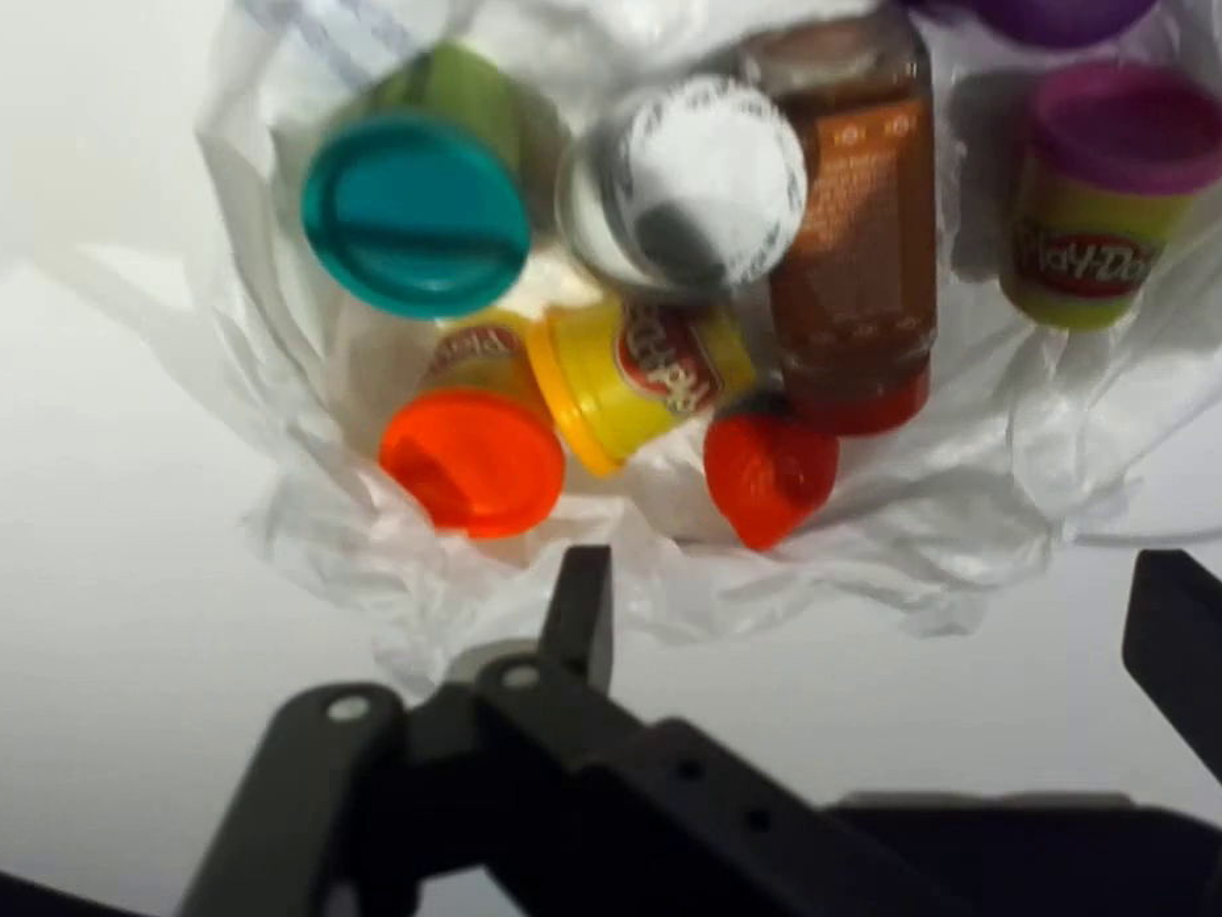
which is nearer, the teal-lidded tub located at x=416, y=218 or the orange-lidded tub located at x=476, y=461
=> The teal-lidded tub
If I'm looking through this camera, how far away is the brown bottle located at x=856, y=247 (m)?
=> Approximately 0.232 metres
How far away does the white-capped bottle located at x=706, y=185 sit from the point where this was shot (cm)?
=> Approximately 19.0 centimetres
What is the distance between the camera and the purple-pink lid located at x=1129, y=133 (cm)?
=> Approximately 23.4 centimetres
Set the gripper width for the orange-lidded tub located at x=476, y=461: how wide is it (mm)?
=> Approximately 47 millimetres
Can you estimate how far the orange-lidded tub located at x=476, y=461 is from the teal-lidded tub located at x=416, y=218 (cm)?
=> Approximately 7.4 centimetres
